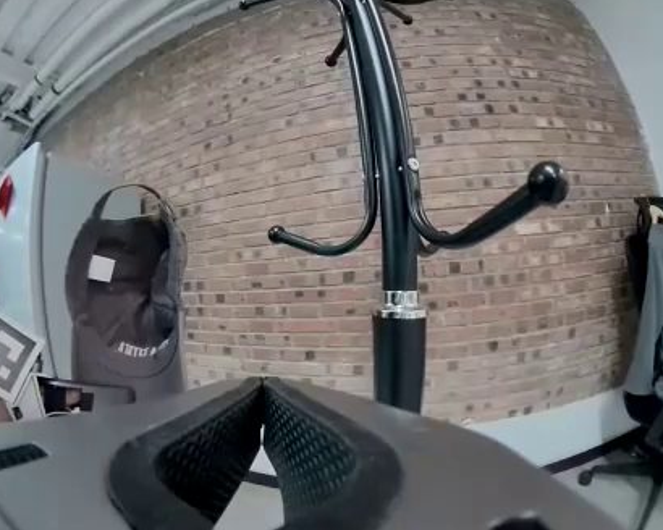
Along the viewing direction, how far away is the cap at x=125, y=288, in inches? A rough figure will do.
9 inches
Along the viewing direction, how far away is the surface at x=212, y=63, in inches? A rough figure will do.
36 inches
Along the viewing direction, how far away is the stand at x=393, y=159, in inches? A rough figure will do.
9 inches
Along the viewing direction, how far away is the surface at x=280, y=425, in inches? A rough figure will do.
3 inches
Along the viewing direction, how far away is the surface at x=353, y=76, in inches? A rough figure will do.
9 inches
